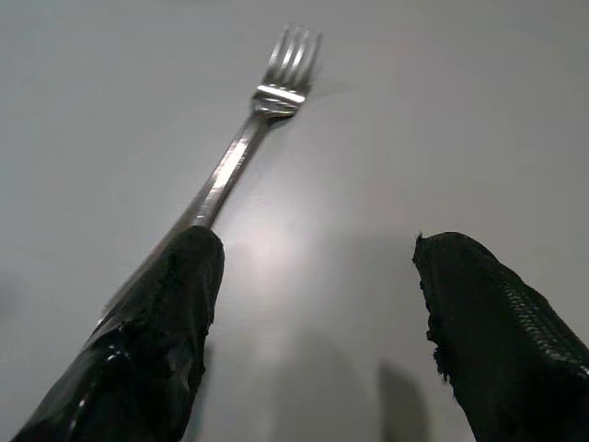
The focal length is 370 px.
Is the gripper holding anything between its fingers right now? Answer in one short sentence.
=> No, the gripper is open with nothing held between its fingers.
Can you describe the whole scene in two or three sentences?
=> A metal fork lies diagonally on a plain, light grey surface, with its tines pointing away from the camera. Two black gripper fingers with ragged edges reach in from the bottom corners, and the left one covers part of the fork's handle from view. A soft glare of light shows in the middle of the surface.
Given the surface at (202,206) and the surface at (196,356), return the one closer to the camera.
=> the surface at (196,356)
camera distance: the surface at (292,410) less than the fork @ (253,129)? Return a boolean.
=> true
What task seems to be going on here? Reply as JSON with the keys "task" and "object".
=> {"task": "possibly reaching to pick up an item from the surface", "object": "fork"}
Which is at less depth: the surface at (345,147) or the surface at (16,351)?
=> the surface at (16,351)
